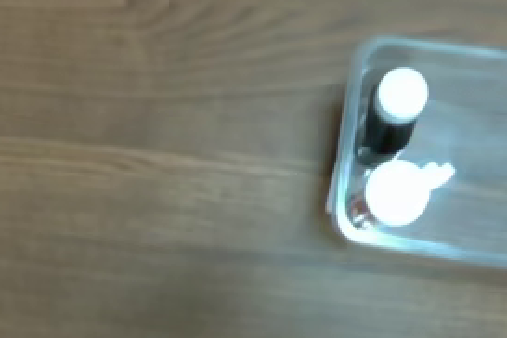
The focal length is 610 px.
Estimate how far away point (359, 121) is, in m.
0.387
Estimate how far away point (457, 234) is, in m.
0.468
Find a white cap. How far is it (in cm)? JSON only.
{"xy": [402, 95], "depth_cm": 35.8}
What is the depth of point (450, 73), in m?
0.410
